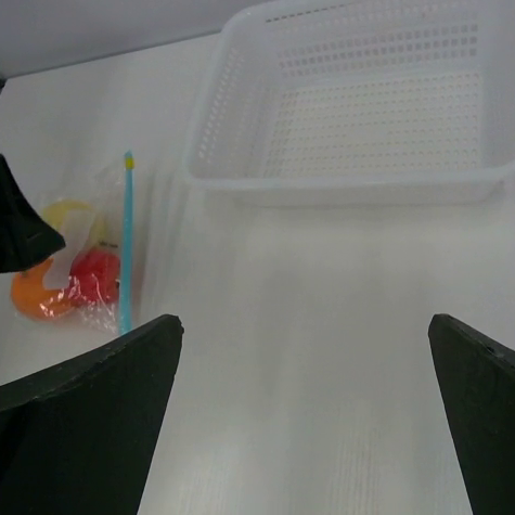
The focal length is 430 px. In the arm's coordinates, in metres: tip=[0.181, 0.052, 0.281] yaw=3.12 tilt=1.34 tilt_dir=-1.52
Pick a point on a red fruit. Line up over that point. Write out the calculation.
Red fruit: pixel (93, 284)
Spot straight below the gripper: (396, 414)
Gap right in the picture ≈ -0.328 m
Gap up in the picture ≈ 0.145 m
Picture right, in the arm's axes = (cos(yaw), sin(yaw)) = (cos(3.12), sin(3.12)) = (-1.000, 0.022)
Picture up, in the arm's axes = (-sin(yaw), cos(yaw)) = (-0.022, -1.000)
Move = gap right * picture right + gap up * picture up = -0.328 * (-1.000, 0.022) + 0.145 * (-0.022, -1.000) = (0.325, -0.152) m
New position = tip + move = (0.181, 0.052) + (0.325, -0.152) = (0.506, -0.100) m
Distance to move = sqrt(0.325^2 + (-0.152)^2) = 0.359 m
Already lined up (within 0.02 m)? 0.359 >= 0.02, so no
